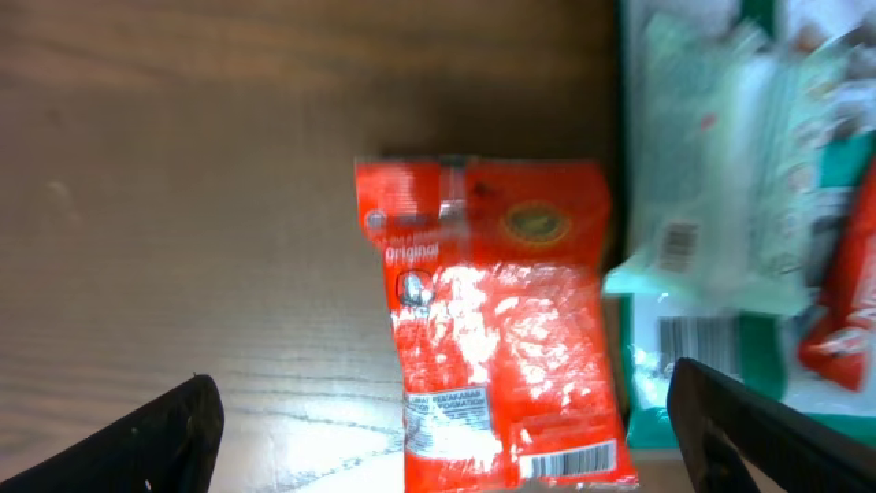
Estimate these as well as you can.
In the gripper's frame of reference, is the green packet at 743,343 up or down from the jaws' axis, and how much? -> Down 0.060 m.
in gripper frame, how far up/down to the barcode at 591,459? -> Down 0.099 m.
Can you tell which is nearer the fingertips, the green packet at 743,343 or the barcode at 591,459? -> The barcode.
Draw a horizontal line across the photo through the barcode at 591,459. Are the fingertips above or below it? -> Above.
